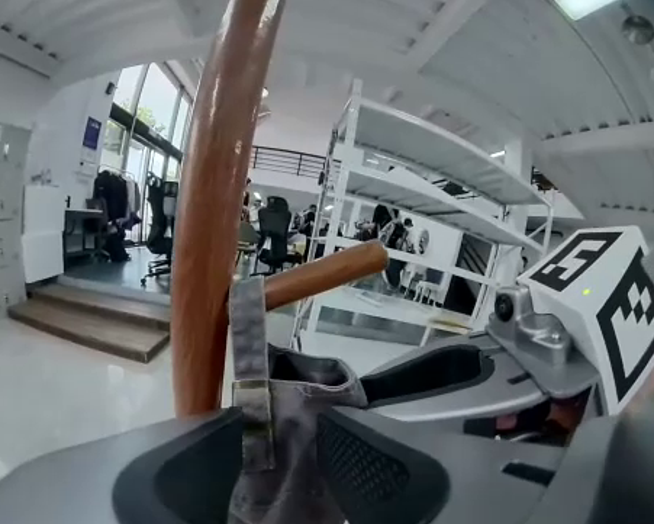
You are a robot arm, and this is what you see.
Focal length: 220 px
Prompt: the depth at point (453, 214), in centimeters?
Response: About 165.5 centimeters.

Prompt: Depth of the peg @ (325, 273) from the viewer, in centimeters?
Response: About 11.3 centimeters.

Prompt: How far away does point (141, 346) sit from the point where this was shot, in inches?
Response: About 42.7 inches.

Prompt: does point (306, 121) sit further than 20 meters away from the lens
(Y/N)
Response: N.

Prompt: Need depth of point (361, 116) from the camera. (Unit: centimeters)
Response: About 133.7 centimeters.

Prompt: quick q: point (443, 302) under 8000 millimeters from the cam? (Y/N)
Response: Y.

